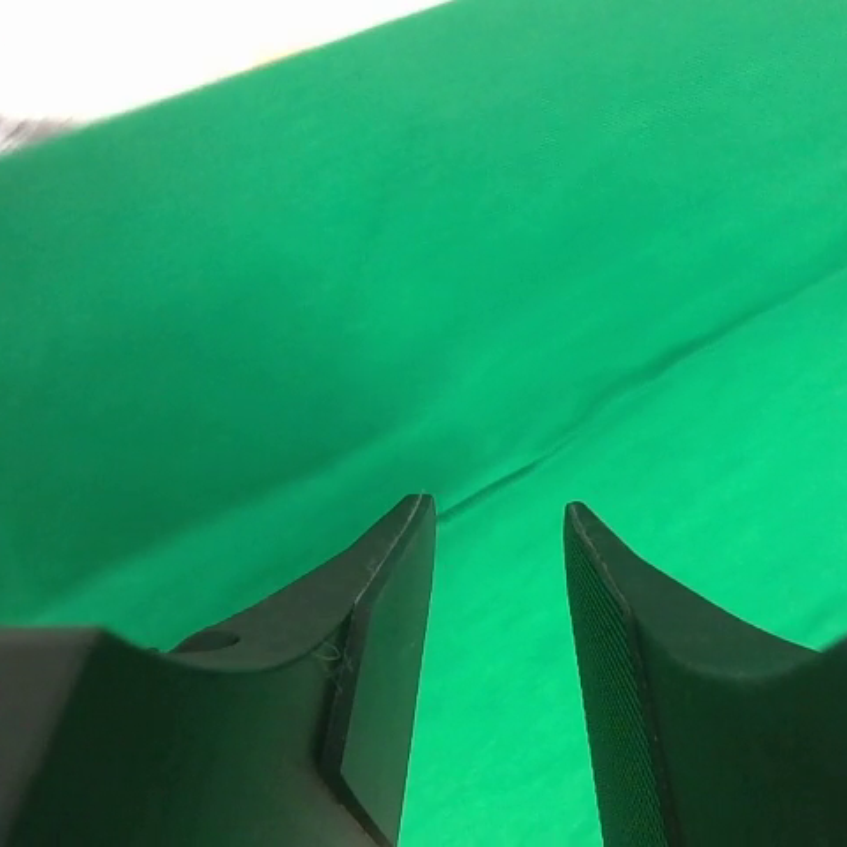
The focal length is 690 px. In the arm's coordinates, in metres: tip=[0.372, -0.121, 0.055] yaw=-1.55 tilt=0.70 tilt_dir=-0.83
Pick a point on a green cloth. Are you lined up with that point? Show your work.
Green cloth: pixel (712, 272)
Spot straight below the gripper: (415, 445)
Offset right in the picture: about 0.100 m
Offset up in the picture: about 0.034 m
Picture right, in the arm's axes = (cos(yaw), sin(yaw)) = (cos(-1.55), sin(-1.55)) = (0.021, -1.000)
Picture up, in the arm's axes = (-sin(yaw), cos(yaw)) = (1.000, 0.021)
Move = offset right * picture right + offset up * picture up = 0.100 * (0.021, -1.000) + 0.034 * (1.000, 0.021) = (0.036, -0.099) m
Goal = tip + move = (0.372, -0.121) + (0.036, -0.099) = (0.408, -0.220) m
Length of the move = sqrt(0.036^2 + (-0.099)^2) = 0.105 m
Lined up (within 0.02 m)? 0.105 >= 0.02, so no
